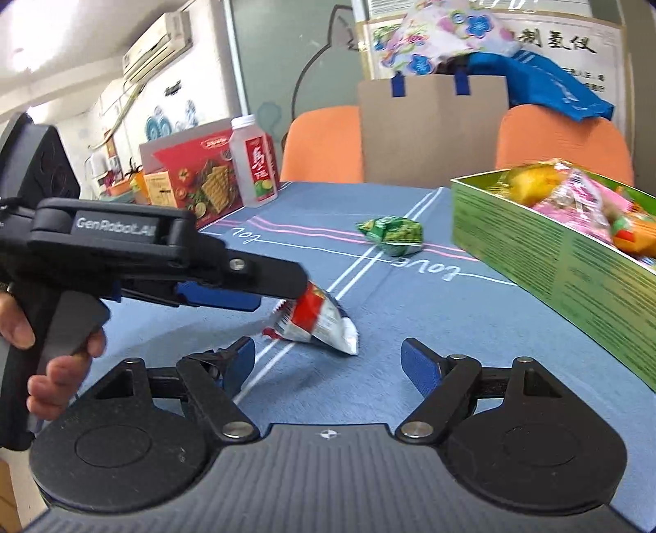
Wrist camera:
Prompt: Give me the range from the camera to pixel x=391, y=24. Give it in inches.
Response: 29.6in

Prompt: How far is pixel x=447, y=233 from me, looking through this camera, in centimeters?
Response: 31.6cm

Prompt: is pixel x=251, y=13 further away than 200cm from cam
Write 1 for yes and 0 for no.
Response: 0

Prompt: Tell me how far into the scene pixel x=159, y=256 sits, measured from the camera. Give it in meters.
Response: 0.088m

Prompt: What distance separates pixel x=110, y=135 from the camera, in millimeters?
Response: 2237mm

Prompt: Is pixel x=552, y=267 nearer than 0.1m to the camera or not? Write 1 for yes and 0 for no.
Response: 0

